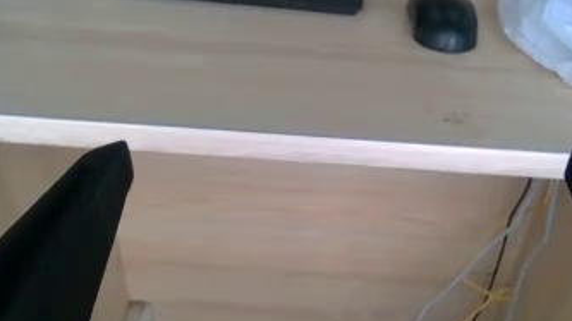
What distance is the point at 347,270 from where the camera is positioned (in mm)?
1055

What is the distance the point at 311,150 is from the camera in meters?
0.33

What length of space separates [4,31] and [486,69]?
36.4 centimetres

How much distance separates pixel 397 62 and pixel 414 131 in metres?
0.10

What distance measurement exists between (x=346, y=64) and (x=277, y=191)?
1.842ft

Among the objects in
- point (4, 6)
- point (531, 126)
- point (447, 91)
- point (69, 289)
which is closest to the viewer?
point (69, 289)

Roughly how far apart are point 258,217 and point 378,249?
0.23m

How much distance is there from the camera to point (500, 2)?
0.49 metres

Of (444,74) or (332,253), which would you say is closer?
(444,74)

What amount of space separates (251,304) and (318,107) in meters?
0.84

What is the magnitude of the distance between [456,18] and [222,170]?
566 millimetres

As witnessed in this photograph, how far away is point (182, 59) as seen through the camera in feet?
1.35

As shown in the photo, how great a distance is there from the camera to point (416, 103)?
0.37 m

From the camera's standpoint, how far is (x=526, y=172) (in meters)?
0.33

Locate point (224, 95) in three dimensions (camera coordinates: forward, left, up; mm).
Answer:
(370, 39, 41)

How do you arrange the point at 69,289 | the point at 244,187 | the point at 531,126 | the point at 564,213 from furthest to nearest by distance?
the point at 244,187, the point at 564,213, the point at 531,126, the point at 69,289

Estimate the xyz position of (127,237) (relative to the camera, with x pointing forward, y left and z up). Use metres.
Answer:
(1.050, 0.287, -0.143)

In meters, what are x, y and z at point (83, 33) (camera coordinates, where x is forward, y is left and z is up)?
(0.441, 0.152, 0.096)

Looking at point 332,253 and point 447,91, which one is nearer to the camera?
point 447,91

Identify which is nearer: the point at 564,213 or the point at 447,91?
the point at 447,91

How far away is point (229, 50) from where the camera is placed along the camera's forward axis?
1.397 feet

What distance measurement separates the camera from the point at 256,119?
1.136 feet

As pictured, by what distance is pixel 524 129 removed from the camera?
0.35m
